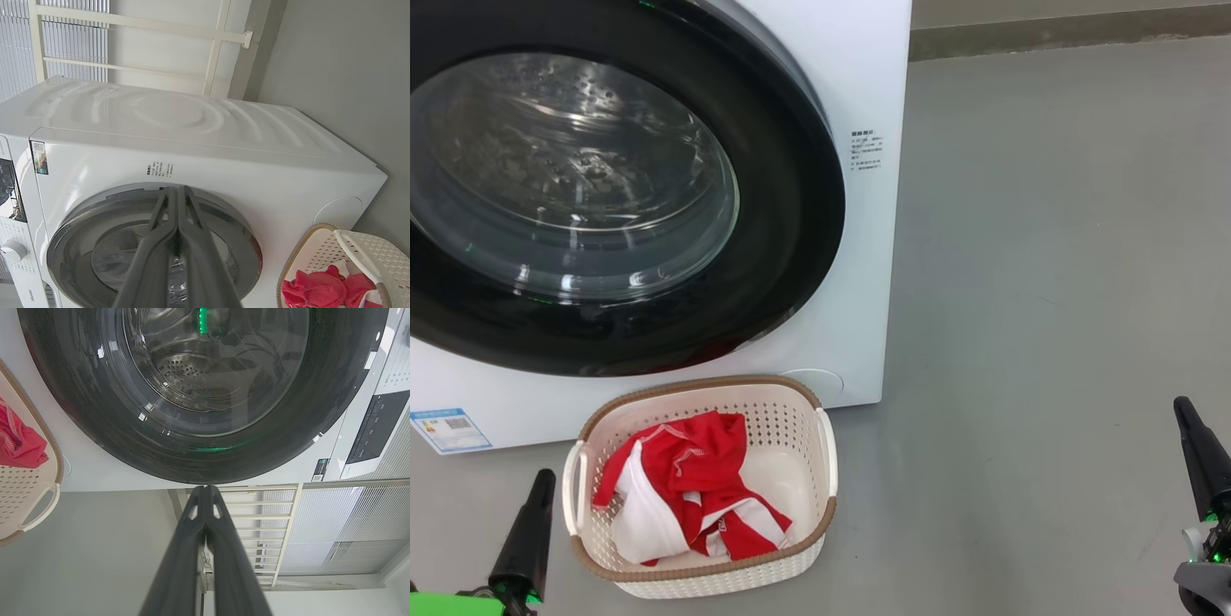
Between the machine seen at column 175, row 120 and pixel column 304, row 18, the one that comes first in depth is the machine seen at column 175, row 120.
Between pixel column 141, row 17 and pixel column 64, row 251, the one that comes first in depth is pixel column 64, row 251.
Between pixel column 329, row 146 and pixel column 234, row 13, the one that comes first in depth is pixel column 329, row 146.
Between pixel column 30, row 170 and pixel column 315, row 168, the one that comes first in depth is pixel column 30, row 170.
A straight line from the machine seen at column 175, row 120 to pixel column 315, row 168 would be 32 centimetres long.
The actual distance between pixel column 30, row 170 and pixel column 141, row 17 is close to 118 centimetres.
